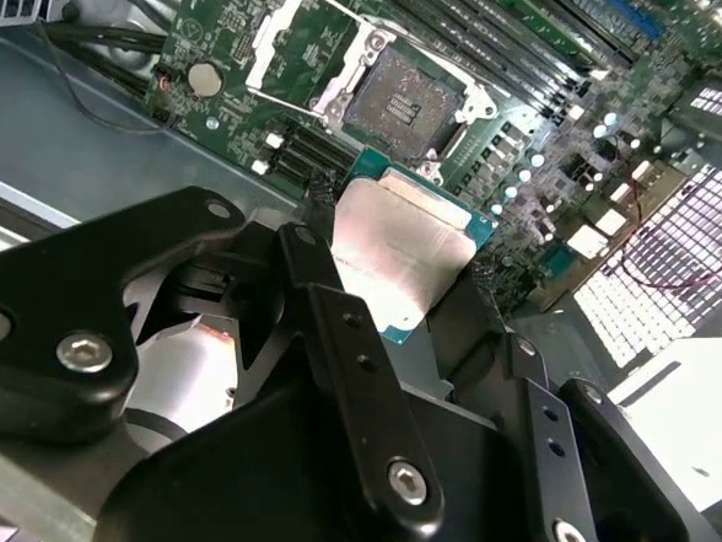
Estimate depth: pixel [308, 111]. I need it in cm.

The camera is 31.0 cm from pixel [308, 111].

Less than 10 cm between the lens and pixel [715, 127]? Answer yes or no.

no

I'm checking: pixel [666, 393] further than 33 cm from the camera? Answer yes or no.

no

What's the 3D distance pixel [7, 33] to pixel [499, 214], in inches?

Around 13.0 in, point to point.

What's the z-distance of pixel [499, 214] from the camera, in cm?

Estimated at 34.5 cm.

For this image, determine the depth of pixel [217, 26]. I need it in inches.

11.4 in.

